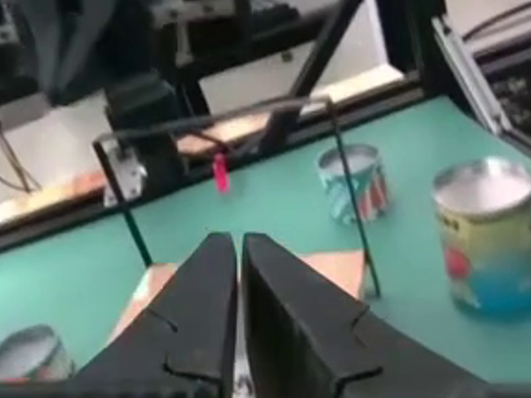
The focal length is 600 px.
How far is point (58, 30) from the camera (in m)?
0.321
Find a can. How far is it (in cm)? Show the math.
Position in the image: (483, 191)
Edges: (482, 160), (498, 315)
Apparent span = sqrt((498 - 482)**2 + (315 - 160)**2) = 156 px
Physical span ~ 10.8 cm
Depth = focal length * physical span / apparent span = 600 * 10.8 / 156 = 41.5 cm
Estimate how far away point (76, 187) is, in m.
0.871
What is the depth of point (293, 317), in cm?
7.2
